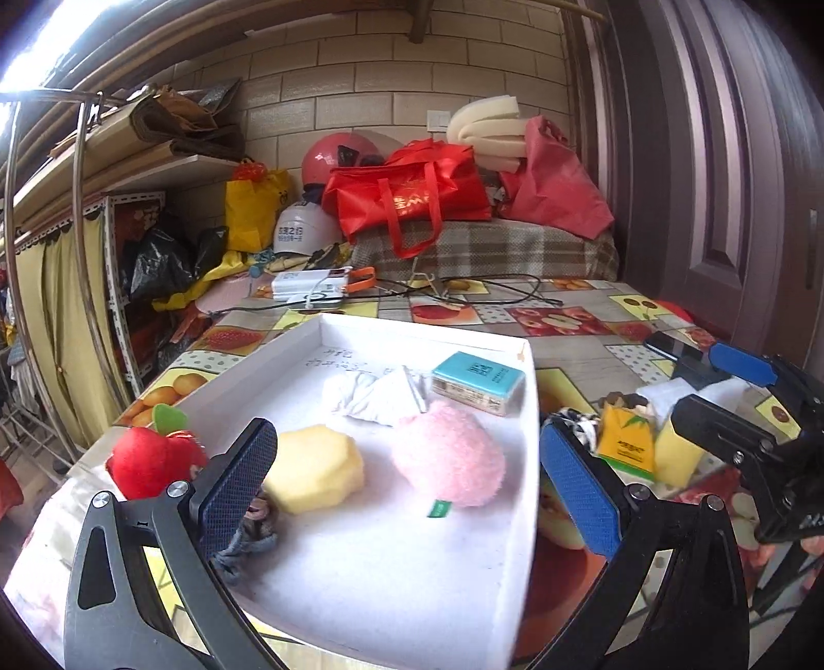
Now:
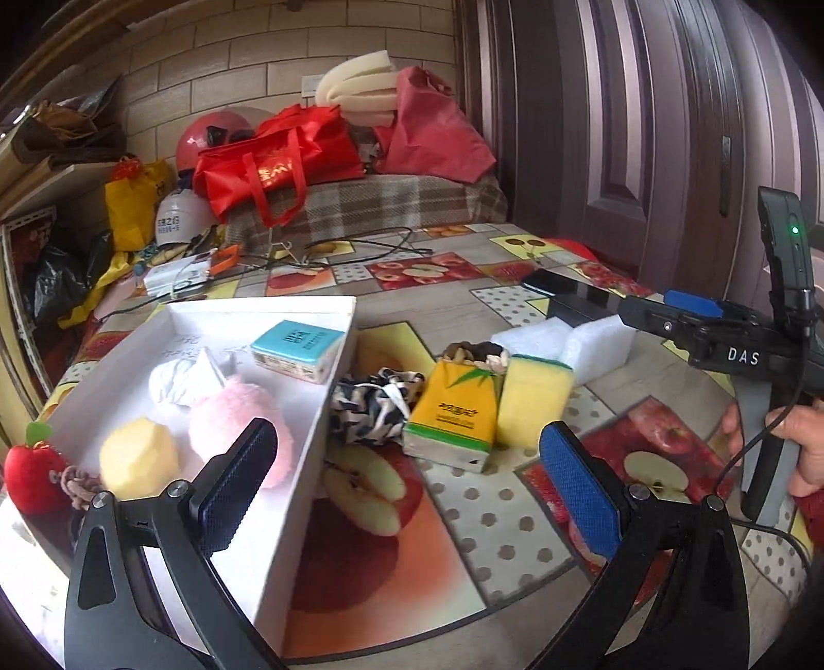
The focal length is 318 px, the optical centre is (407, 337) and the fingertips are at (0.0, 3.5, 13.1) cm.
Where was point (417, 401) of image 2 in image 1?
[600, 437]
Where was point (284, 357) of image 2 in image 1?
[471, 387]
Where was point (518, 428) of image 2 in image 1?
[669, 466]
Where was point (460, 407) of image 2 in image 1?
[632, 445]
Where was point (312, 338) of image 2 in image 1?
[497, 372]
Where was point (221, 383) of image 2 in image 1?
[418, 404]
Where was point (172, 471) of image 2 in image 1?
[359, 485]
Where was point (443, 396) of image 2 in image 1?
[619, 434]
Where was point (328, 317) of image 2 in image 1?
[499, 355]
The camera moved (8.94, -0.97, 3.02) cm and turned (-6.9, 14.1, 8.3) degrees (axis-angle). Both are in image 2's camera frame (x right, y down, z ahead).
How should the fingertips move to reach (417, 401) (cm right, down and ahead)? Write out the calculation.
Match in image 1: (600, 437)
Lens distortion: too large to triangulate
Estimated depth ~ 19.9 cm
Right of the camera = (x - centre x) * depth / focal length = (417 - 407) * 19.9 / 318 = 0.6 cm
Down from the camera = (y - centre y) * depth / focal length = (401 - 337) * 19.9 / 318 = 4.0 cm
Offset = (right, down, depth) - fingertips = (0.6, 4.0, 19.9) - (0.0, 3.5, 13.1) = (0.6, 0.5, 6.8) cm
Between the fingers? no
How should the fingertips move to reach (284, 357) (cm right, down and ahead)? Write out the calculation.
Match in image 1: (471, 387)
Lens distortion: too large to triangulate
Estimated depth ~ 23.9 cm
Right of the camera ~ -9.8 cm
Down from the camera ~ 1.6 cm
Offset = (right, down, depth) - fingertips = (-9.8, 1.6, 23.9) - (0.0, 3.5, 13.1) = (-9.8, -1.9, 10.8) cm
Between the fingers? no
